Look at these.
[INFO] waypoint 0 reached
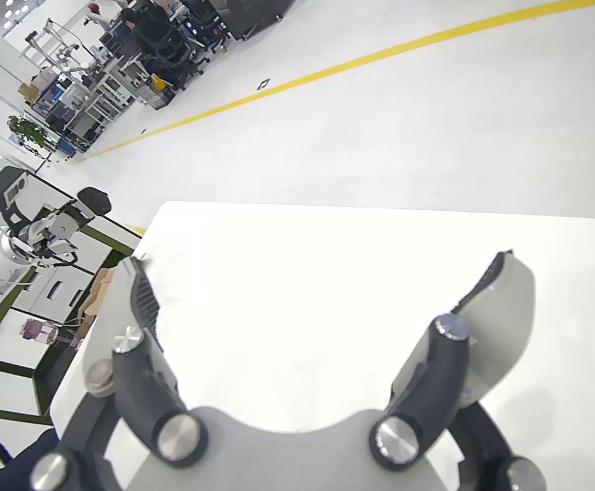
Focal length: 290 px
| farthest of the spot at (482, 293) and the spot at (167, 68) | spot at (167, 68) |
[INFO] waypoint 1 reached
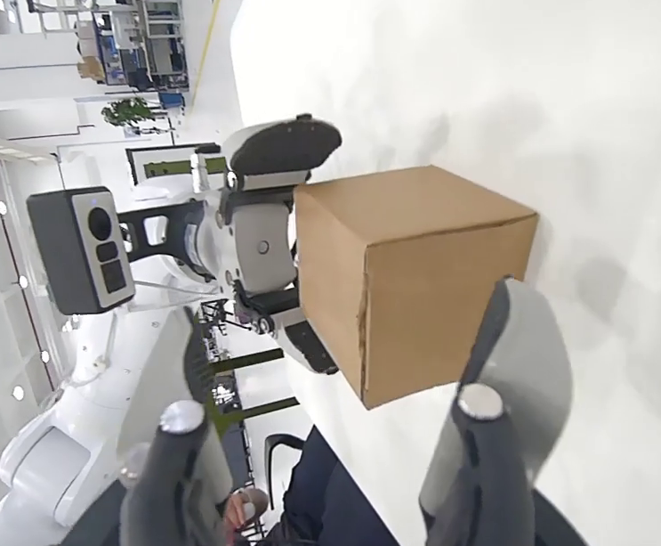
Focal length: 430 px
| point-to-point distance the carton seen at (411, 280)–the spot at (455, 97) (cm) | 10.5 |
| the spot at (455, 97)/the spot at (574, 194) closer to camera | spot at (574, 194) |
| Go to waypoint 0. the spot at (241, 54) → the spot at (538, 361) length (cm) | 380.9 |
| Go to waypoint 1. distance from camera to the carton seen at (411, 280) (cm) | 16.8 |
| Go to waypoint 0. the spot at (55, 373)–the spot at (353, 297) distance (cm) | 115.7 |
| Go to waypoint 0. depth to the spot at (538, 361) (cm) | 23.0 |
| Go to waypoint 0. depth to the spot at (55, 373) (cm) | 96.0 |
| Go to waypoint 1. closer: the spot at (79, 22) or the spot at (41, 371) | spot at (79, 22) |
